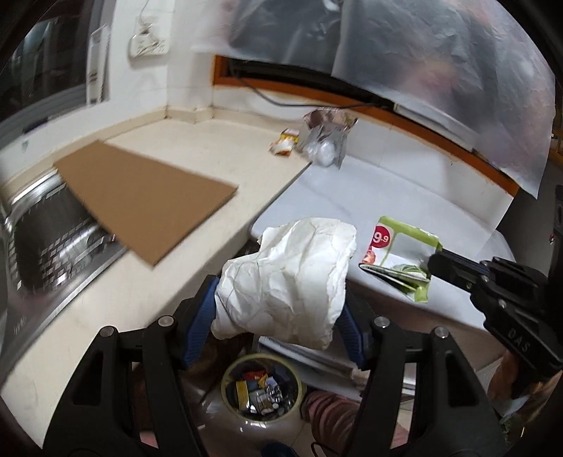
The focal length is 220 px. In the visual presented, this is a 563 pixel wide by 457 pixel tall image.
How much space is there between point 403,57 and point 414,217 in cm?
34.5

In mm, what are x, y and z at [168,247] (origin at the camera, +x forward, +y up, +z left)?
(223, -27, 122)

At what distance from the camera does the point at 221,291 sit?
0.10m

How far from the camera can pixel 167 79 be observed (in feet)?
1.90

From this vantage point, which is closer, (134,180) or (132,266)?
(132,266)

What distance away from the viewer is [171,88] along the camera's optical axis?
1.951ft

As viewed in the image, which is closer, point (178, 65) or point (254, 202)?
point (254, 202)

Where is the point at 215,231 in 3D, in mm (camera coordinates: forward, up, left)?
(263, -10, 75)

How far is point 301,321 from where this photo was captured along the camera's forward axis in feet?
0.29

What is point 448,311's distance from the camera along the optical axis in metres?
0.20

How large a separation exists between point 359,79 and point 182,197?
40.5 centimetres

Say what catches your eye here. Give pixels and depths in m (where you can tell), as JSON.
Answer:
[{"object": "crumpled white paper", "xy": [289, 278], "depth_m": 0.091}, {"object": "worktop", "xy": [246, 154], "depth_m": 0.456}, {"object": "trash bin", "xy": [262, 386]}]

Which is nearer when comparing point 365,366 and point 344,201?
point 365,366

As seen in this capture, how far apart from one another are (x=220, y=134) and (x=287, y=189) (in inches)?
12.41

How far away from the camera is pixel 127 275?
0.19 meters

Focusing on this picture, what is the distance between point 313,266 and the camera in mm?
91

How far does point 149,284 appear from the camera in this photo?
189 mm

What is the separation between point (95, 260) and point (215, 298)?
0.682 feet
